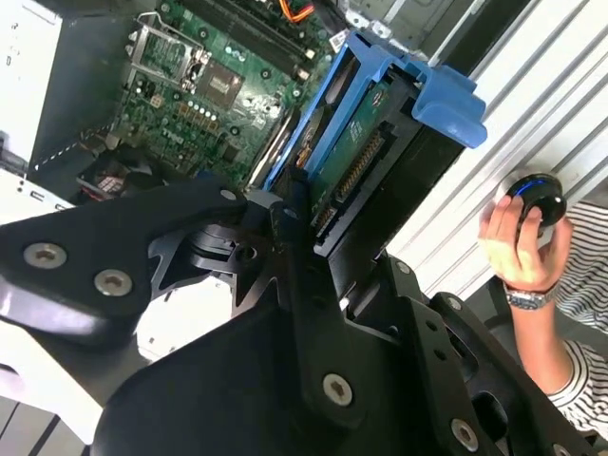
- 9 inches: is the round black knob at 537,196 farther than that from the camera? Write 1 for yes and 0 for no.
- 1
- Estimate the camera's range to the point at 33,425. Round it. Spell it out.
- forty-five inches
- What's the depth to the person at 517,242? Round it. Spell it out.
- seventeen inches
- Give the depth of the point at 469,217 relative to the camera. Round it. Spell it out.
- twenty inches
